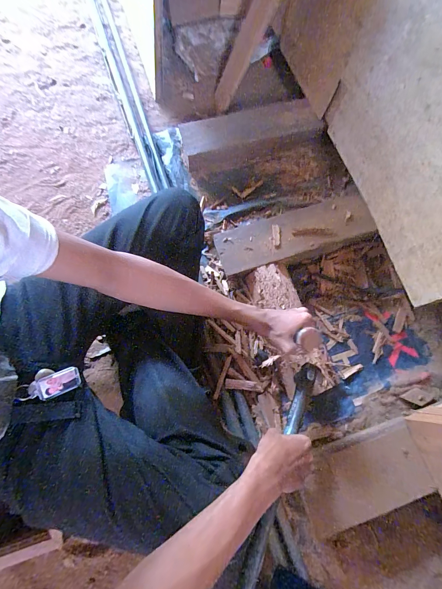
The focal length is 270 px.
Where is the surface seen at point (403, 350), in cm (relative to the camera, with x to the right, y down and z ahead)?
(43.3, 13.2, 64.8)

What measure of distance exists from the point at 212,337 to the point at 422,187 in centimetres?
52.2

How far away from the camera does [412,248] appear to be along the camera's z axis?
0.587 metres

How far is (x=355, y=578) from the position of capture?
498 mm

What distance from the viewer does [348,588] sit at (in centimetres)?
49.0

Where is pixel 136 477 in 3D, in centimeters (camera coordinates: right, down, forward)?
(-11.7, 25.5, 38.0)

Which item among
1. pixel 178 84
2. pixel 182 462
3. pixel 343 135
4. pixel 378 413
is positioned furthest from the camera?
pixel 178 84

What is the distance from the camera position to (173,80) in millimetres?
942

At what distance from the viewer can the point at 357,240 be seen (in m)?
0.677

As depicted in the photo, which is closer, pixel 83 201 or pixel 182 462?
pixel 182 462

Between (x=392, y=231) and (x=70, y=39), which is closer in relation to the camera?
(x=392, y=231)

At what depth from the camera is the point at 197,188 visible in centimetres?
77.3

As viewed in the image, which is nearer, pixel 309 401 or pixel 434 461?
pixel 434 461

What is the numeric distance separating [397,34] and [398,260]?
1.426 ft

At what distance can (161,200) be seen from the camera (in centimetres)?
51.9

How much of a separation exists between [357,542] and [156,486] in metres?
0.436

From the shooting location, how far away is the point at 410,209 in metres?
0.566

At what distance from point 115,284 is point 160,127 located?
70.8 centimetres

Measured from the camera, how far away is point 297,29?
734 mm

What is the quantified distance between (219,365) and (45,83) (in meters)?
1.187

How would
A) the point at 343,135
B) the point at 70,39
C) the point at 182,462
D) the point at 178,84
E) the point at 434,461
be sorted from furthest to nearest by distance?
the point at 70,39
the point at 178,84
the point at 343,135
the point at 434,461
the point at 182,462

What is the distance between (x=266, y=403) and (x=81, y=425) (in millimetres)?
364

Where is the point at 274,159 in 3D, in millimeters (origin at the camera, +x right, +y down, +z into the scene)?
(152, -388, 781)
